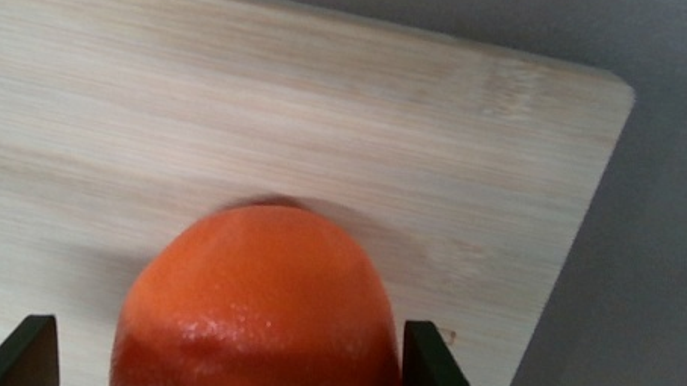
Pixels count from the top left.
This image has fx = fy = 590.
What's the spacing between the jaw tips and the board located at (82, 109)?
About 0.081 m.
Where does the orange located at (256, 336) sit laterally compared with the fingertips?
I'd say 0.008 m to the right.
